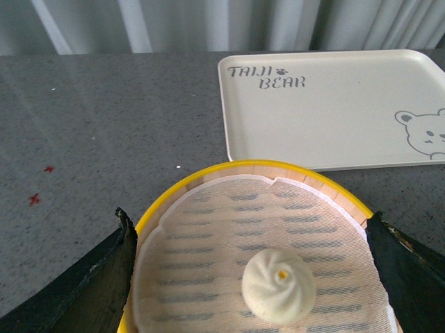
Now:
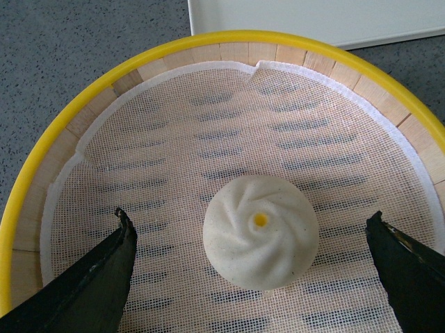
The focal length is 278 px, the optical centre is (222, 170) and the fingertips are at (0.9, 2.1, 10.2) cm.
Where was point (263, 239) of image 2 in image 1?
[284, 286]
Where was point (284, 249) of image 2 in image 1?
[296, 294]
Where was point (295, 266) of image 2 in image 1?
[302, 307]
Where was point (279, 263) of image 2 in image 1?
[293, 303]
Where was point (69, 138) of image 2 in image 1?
[156, 215]
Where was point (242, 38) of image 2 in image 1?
[268, 164]
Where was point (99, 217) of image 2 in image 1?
[165, 271]
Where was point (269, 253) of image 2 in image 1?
[287, 296]
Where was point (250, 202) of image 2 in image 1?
[276, 263]
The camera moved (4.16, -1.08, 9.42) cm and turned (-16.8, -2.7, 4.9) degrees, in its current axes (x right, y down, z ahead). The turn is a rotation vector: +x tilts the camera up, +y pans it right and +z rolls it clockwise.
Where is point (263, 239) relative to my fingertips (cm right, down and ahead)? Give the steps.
Same point in image 1: (284, 286)
Lens distortion: small
Without the rotation = (284, 286) rotated by (16.8, 2.7, -4.9) degrees = (299, 194)
Parallax in y = 194 - 239 = -45 px
Pixels from centre = 194 - 170 = 24 px
Depth = (focal length * move down - pixels from centre * move ahead) / parallax = (278 * (-1.08) - 24 * 9.42) / (-45) = (-300.24 - 226.08) / (-45) = -526.32 / (-45) = 11.7 cm
Right of the camera = (x - centre x) * depth / focal length = (263 - 222) * 11.7 / 278 = 1.7 cm
Down from the camera = (y - centre y) * depth / focal length = (239 - 170) * 11.7 / 278 = 2.9 cm
Offset = (right, down, depth) - fingertips = (1.7, 2.9, 11.7) - (0.9, 2.1, 10.2) = (0.8, 0.8, 1.5) cm
Between the fingers? maybe
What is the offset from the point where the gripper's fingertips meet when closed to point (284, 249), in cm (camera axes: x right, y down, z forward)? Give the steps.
Same point in image 1: (296, 294)
Lens distortion: small
Without the rotation = (296, 294) rotated by (16.8, 2.7, -4.9) degrees = (310, 200)
Parallax in y = 200 - 249 = -49 px
Pixels from centre = 200 - 170 = 30 px
Depth = (focal length * move down - pixels from centre * move ahead) / parallax = (278 * (-1.08) - 30 * 9.42) / (-49) = (-300.24 - 282.6) / (-49) = -582.84 / (-49) = 11.9 cm
Right of the camera = (x - centre x) * depth / focal length = (284 - 222) * 11.9 / 278 = 2.7 cm
Down from the camera = (y - centre y) * depth / focal length = (249 - 170) * 11.9 / 278 = 3.4 cm
Offset = (right, down, depth) - fingertips = (2.7, 3.4, 11.9) - (0.9, 2.1, 10.2) = (1.8, 1.3, 1.7) cm
Between the fingers? no
